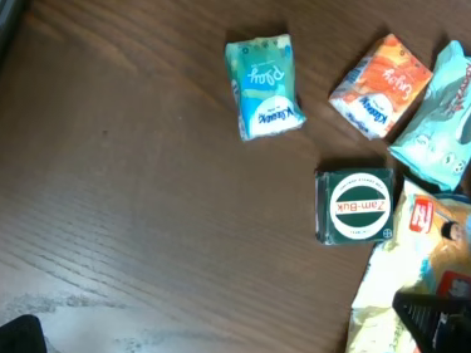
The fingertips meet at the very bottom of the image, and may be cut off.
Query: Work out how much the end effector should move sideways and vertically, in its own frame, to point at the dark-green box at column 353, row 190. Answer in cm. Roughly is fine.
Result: 10 centimetres right, then 7 centimetres down
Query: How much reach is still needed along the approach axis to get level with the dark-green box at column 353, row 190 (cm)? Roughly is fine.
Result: 24 centimetres
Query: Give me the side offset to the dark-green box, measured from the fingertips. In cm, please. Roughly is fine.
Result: 10 centimetres right
